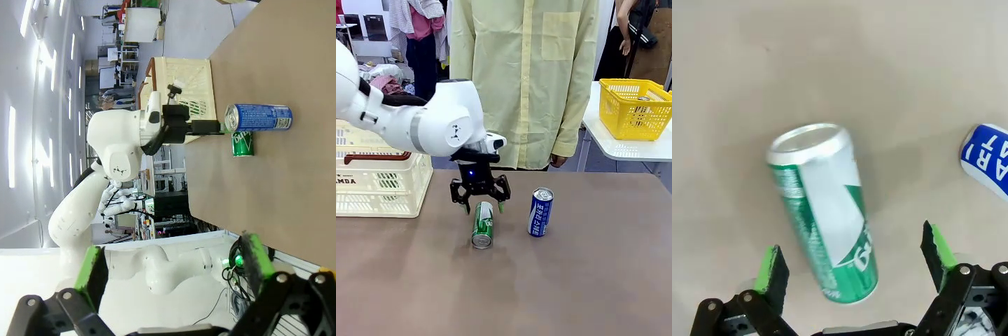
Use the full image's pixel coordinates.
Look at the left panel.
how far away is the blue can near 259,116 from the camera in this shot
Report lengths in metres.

0.5 m

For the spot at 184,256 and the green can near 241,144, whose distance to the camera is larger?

the spot at 184,256

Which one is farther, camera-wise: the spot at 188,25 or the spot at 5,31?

the spot at 188,25

